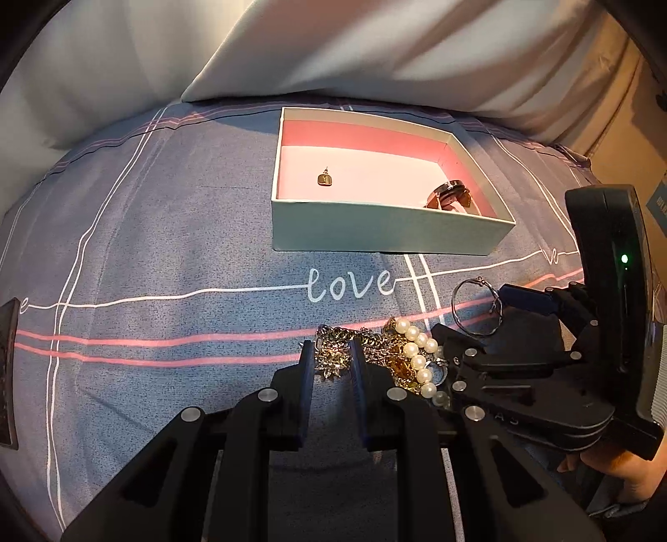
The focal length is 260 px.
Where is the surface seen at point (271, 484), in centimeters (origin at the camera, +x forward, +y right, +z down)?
(9.6, -3.1, 10.3)

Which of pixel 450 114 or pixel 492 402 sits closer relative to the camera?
pixel 492 402

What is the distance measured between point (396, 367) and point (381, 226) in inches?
3.60

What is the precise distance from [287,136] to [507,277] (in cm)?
26.2

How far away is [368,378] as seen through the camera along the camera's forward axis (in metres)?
0.088

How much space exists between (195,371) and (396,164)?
0.892 feet

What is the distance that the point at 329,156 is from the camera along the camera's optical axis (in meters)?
0.249

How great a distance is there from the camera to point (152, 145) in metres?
0.245

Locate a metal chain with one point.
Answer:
(346, 338)

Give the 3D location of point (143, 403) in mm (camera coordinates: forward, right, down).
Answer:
(106, -111, 72)

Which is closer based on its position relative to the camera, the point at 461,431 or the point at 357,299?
the point at 461,431

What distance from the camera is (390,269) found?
0.621ft

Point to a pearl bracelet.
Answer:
(417, 355)

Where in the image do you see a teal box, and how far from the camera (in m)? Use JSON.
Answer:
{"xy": [375, 234], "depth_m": 0.174}

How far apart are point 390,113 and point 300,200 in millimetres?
304

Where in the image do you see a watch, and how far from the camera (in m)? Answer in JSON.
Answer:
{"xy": [452, 196], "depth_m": 0.210}

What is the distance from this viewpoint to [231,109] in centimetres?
29.3

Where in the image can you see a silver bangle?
(475,309)

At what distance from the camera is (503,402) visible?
0.084 meters

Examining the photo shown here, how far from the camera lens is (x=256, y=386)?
12.6 cm

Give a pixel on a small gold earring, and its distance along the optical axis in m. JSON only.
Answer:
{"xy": [324, 179], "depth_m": 0.224}

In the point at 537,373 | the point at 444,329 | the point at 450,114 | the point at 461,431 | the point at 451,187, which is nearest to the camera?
the point at 461,431

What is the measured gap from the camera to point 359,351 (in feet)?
0.361
